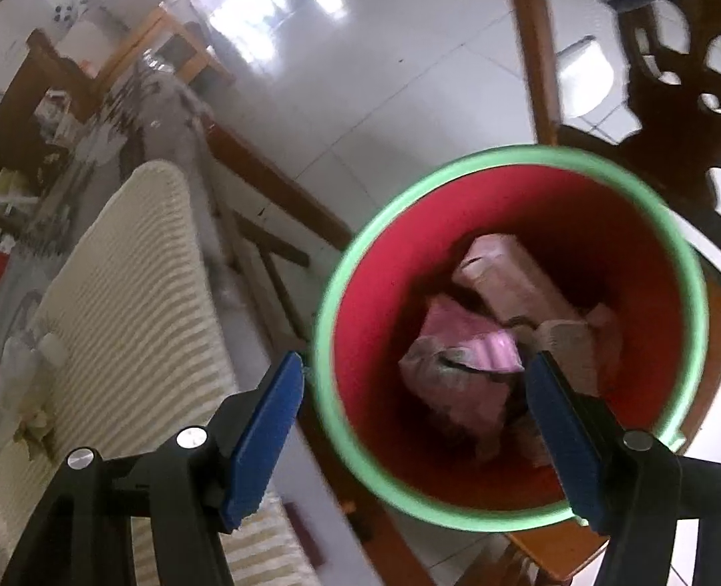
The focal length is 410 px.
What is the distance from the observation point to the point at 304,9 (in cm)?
180.1

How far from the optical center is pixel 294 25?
1770mm

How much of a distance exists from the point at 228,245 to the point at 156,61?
1.454ft

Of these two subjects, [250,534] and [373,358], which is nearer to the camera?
[250,534]

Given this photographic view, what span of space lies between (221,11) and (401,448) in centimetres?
328.0

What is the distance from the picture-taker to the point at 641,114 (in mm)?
297

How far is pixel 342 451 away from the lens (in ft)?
0.76

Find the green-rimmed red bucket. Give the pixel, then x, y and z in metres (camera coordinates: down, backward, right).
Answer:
(340, 287), at (-0.004, -0.284, -0.014)

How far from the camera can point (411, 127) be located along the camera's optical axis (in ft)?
3.83

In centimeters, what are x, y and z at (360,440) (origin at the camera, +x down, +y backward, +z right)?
(8.9, -23.7, -0.2)

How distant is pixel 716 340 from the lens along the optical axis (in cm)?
33.4

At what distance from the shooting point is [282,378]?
0.10m

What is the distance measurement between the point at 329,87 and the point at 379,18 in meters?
0.42

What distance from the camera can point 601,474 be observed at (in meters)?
0.06

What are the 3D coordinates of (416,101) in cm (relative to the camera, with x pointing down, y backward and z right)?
(-60.6, -119.5, 16.7)

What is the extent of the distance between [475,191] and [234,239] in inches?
7.61

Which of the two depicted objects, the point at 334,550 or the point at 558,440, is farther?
the point at 334,550

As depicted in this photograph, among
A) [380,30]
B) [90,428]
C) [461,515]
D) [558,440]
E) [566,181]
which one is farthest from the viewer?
[380,30]
